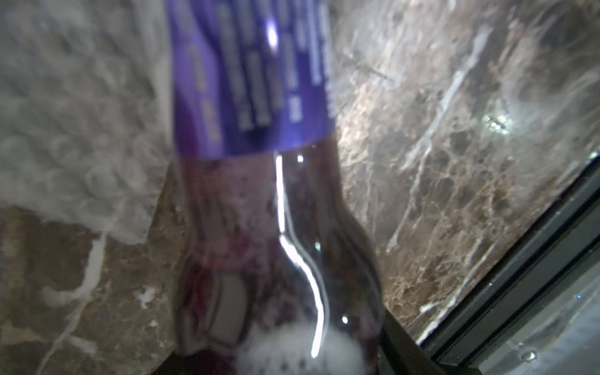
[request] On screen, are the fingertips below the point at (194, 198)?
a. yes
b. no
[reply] a.
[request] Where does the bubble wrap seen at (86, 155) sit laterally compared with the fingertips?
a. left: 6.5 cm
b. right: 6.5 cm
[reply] a.
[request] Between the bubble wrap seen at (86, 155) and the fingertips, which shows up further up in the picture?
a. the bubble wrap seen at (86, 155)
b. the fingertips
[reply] a.
